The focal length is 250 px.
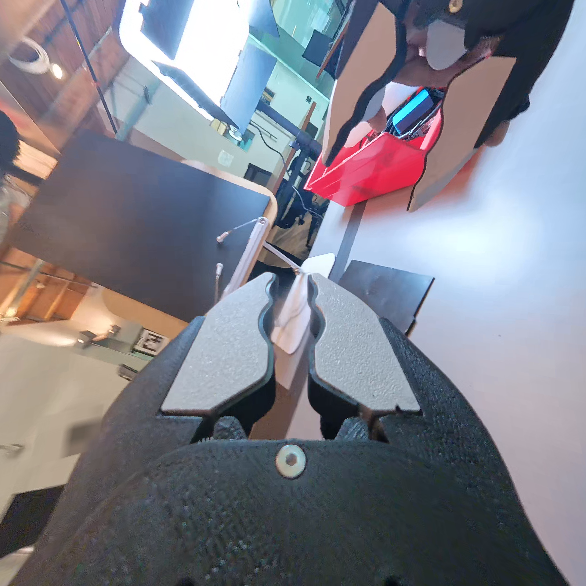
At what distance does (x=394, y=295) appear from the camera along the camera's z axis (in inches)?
12.11

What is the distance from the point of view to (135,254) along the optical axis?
468mm

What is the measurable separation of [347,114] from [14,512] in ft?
6.86

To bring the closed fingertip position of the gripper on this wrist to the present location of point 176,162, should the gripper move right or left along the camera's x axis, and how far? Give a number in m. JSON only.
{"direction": "left", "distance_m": 0.238}

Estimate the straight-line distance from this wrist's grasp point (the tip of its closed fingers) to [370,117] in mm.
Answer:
166

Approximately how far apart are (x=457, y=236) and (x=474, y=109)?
149 millimetres

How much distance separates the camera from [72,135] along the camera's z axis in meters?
3.32

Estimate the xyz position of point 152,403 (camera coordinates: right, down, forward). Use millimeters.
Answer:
(-37, 29, 64)

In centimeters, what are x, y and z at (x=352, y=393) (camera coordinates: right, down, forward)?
(1.6, 2.8, 6.7)

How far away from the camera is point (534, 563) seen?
0.135 ft

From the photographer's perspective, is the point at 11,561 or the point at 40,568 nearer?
the point at 40,568

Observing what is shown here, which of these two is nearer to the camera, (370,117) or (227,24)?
(370,117)

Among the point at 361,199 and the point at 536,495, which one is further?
the point at 361,199

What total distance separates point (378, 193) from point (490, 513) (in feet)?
1.53

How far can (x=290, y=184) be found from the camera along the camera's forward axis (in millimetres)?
1977

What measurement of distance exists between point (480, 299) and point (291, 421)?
310 millimetres

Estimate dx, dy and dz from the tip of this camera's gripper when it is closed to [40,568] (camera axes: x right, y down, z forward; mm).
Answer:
(-41, 54, -104)

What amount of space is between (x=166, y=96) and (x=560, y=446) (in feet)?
19.71

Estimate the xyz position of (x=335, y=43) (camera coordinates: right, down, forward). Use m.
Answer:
(0.425, -2.474, 2.435)

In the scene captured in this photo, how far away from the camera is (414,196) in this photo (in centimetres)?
18.0

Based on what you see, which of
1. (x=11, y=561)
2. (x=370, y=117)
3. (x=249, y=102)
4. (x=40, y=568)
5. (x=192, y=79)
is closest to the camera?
(x=40, y=568)

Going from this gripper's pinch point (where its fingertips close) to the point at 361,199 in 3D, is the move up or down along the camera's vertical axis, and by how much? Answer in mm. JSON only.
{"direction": "up", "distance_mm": 177}

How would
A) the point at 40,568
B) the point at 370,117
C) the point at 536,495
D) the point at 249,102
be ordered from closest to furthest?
the point at 40,568 < the point at 536,495 < the point at 370,117 < the point at 249,102

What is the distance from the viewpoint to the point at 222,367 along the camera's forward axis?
7.4cm

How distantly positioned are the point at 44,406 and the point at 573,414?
5.24 metres

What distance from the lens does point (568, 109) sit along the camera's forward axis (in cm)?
21.9

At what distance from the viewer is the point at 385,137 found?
0.29m
